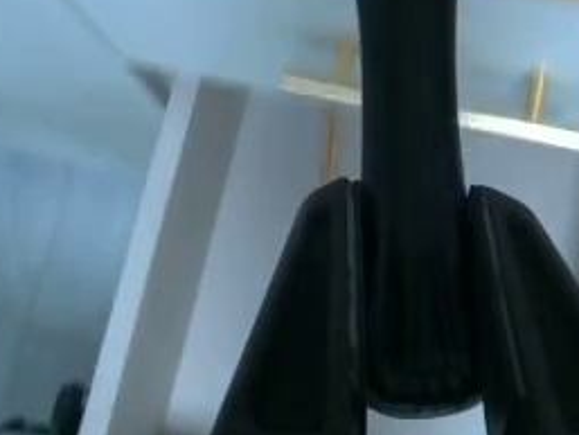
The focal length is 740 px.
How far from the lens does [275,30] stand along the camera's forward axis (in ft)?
1.189

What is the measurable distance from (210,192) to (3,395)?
61.1 cm

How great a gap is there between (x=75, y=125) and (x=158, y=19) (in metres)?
0.349

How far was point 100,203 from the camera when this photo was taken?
3.479 ft

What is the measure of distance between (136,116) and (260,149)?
111mm

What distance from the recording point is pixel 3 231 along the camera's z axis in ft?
3.533

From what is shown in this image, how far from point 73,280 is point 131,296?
0.575 m

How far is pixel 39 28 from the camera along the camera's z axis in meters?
0.434

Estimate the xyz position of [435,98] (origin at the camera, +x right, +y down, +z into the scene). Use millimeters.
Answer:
(27, -22, 135)

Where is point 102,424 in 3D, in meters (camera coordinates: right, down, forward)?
(-0.124, 0.139, 0.506)

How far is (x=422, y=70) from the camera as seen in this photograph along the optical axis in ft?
0.443

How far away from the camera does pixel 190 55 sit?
430 mm

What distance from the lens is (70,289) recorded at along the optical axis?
105.4 centimetres

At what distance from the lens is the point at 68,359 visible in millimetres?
1044

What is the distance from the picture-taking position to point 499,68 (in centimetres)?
34.9

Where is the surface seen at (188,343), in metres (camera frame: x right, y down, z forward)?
(-0.085, 0.108, 0.639)
